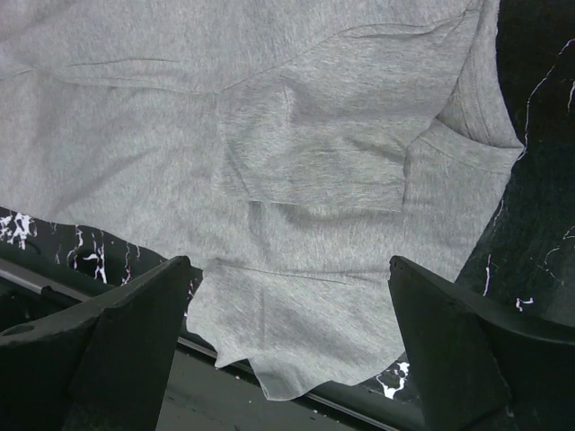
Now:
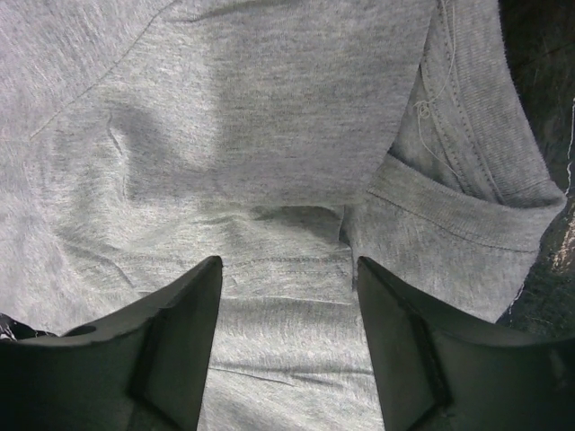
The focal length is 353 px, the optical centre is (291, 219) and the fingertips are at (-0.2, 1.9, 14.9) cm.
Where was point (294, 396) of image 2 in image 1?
[343, 293]
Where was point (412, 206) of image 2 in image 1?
[445, 149]
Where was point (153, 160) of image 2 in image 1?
[305, 106]
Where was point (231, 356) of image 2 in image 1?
[300, 264]
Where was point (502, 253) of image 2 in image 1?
[491, 174]
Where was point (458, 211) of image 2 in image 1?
[470, 150]
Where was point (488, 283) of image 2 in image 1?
[483, 193]
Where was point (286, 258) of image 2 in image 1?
[363, 182]
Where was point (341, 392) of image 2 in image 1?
[379, 288]
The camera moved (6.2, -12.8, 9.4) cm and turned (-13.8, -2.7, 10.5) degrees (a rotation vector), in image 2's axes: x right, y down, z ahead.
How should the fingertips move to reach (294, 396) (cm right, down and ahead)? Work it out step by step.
Same point in image 1: (343, 293)
Lens distortion: small
Corrected for the turn = (343, 293) rotated by (13.8, 2.7, -10.5) degrees = (364, 196)
Disparity in y = 196 − 396 = -200 px
Pixels from centre = 196 − 219 = -23 px
Depth = (focal length × move down − pixels from centre × move ahead) ÷ disparity = (353 × (-12.8) − (-23) × 9.4) ÷ (-200) = (-4518.4 − (-216.2)) ÷ (-200) = -4302.2 ÷ (-200) = 21.5 cm
Right of the camera = (x − centre x) × depth ÷ focal length = (294 − 291) × 21.5 ÷ 353 = 0.2 cm
Down from the camera = (y − centre y) × depth ÷ focal length = (396 − 219) × 21.5 ÷ 353 = 10.8 cm
Offset = (right, down, depth) − fingertips = (0.2, 10.8, 21.5) − (-0.2, 1.9, 14.9) = (0.4, 8.9, 6.6) cm
If I closed now, would that point be between the fingertips? no
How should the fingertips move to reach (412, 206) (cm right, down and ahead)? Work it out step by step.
Same point in image 1: (445, 149)
Lens distortion: small
Corrected for the turn = (445, 149) rotated by (13.8, 2.7, -10.5) degrees = (455, 19)
Disparity in y = 19 − 206 = -187 px
Pixels from centre = 19 − 219 = -200 px
Depth = (focal length × move down − pixels from centre × move ahead) ÷ disparity = (353 × (-12.8) − (-200) × 9.4) ÷ (-187) = (-4518.4 − (-1880)) ÷ (-187) = -2638.4 ÷ (-187) = 14.1 cm
Right of the camera = (x − centre x) × depth ÷ focal length = (412 − 291) × 14.1 ÷ 353 = 4.8 cm
Down from the camera = (y − centre y) × depth ÷ focal length = (206 − 219) × 14.1 ÷ 353 = -0.5 cm
Offset = (right, down, depth) − fingertips = (4.8, -0.5, 14.1) − (-0.2, 1.9, 14.9) = (5.0, -2.4, -0.8) cm
If I closed now, would that point be between the fingertips? no
